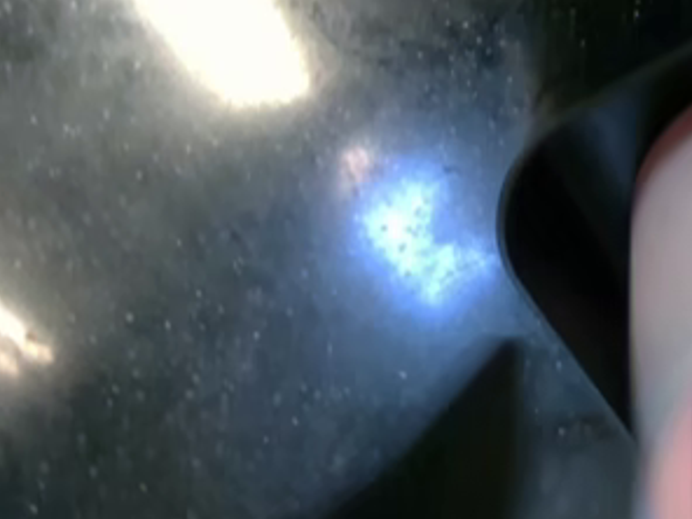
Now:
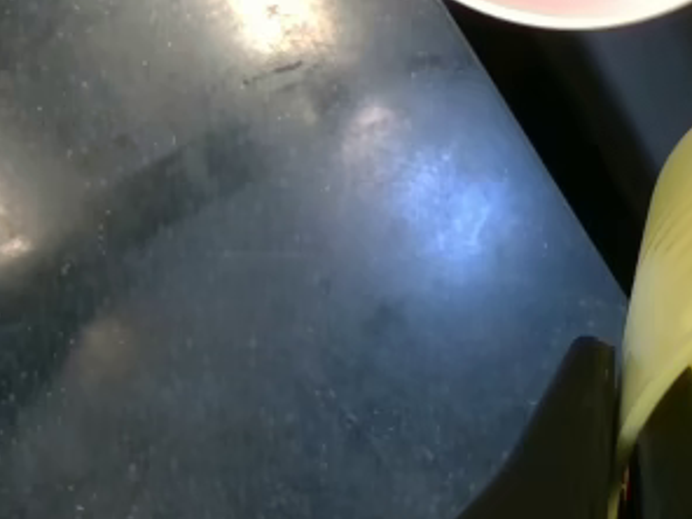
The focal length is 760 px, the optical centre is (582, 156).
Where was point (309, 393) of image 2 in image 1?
out of view
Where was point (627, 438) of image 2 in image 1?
on the gripper
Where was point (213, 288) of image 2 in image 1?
out of view
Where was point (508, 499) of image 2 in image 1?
on the gripper
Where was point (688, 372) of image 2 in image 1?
on the gripper
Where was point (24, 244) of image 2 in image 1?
out of view
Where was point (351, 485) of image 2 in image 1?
out of view
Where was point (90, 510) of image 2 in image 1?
out of view
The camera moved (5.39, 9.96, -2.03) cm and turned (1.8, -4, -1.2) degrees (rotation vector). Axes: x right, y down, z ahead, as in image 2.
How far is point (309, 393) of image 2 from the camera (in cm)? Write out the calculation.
Match in image 1: out of view, so can't triangulate
Depth by eye ≈ 23.3 cm
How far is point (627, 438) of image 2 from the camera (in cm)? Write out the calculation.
Match in image 1: it moves with the camera, so can't triangulate
Depth by eye ≈ 7.4 cm
